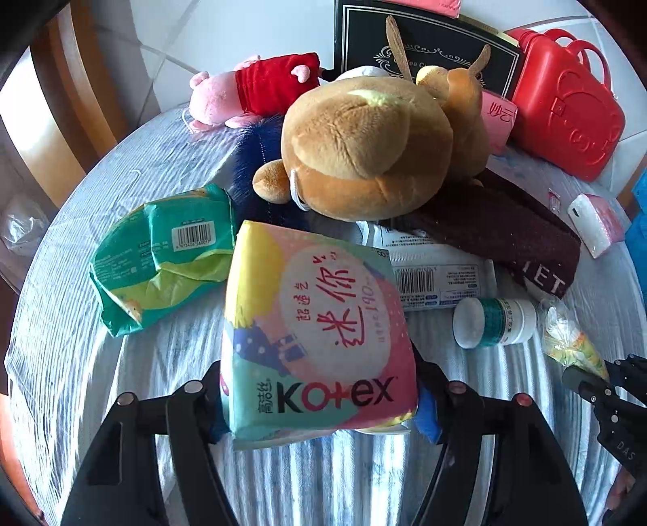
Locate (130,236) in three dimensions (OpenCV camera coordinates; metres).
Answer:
(-0.154, -0.031, 0.153)

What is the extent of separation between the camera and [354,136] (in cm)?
7.3

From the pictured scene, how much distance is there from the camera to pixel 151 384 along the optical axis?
0.135 m

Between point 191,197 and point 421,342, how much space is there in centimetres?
20.6

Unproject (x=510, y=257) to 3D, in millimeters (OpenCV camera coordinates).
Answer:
(127, -11, 133)

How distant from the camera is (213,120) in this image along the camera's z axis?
0.859 ft

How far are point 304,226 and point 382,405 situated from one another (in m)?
0.150

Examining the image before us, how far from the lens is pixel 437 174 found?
0.396ft

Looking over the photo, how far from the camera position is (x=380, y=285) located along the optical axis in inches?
3.92

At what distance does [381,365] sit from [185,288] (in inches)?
5.56

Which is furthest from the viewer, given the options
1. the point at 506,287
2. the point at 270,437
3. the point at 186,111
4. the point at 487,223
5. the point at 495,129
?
the point at 186,111

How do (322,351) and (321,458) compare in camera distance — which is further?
(321,458)

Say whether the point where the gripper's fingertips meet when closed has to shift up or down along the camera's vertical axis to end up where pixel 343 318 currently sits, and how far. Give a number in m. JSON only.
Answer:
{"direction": "up", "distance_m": 0.020}

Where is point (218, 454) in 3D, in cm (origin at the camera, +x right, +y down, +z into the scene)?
(-6.6, 11.4, 11.6)

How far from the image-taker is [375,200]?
119mm

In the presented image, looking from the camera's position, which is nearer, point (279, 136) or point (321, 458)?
point (321, 458)

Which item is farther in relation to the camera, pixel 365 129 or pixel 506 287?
pixel 506 287

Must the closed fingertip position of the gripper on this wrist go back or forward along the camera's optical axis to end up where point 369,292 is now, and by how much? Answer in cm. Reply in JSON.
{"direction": "back", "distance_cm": 3.6}

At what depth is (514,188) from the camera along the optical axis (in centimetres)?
18.5

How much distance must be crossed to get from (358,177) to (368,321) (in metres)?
0.054

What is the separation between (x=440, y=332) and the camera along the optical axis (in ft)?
0.507

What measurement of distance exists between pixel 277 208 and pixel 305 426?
0.165m

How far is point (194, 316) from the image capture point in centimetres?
16.1

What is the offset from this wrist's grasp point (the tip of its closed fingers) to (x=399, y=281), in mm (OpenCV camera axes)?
(50, -30, 25)

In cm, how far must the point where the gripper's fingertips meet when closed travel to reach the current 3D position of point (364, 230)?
8.7

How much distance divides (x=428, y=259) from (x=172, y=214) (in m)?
0.191

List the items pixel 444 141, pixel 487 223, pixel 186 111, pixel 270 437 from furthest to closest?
1. pixel 186 111
2. pixel 487 223
3. pixel 444 141
4. pixel 270 437
